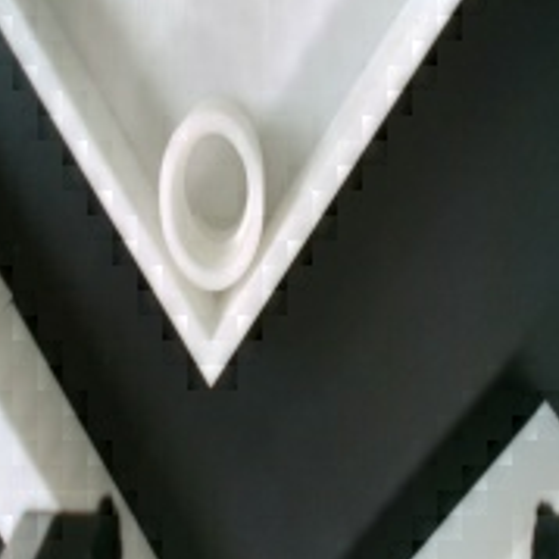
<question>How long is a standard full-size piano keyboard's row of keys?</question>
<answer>It is about 1.2 metres, or roughly 4 feet, long.</answer>
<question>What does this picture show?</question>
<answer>It shows a white oval-looking ring resting in the corner of a white, raised-edge piece against a dark surface.</answer>
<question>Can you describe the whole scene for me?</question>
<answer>A white, shallow tray-like piece with raised edges points its corner down into the view, and a white ring sits inside near that corner. The surface around it is dark grey or black. More pale shapes and some dark parts show at the lower left and lower right edges.</answer>
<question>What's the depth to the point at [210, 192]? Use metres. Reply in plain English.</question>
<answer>Approximately 0.183m.</answer>
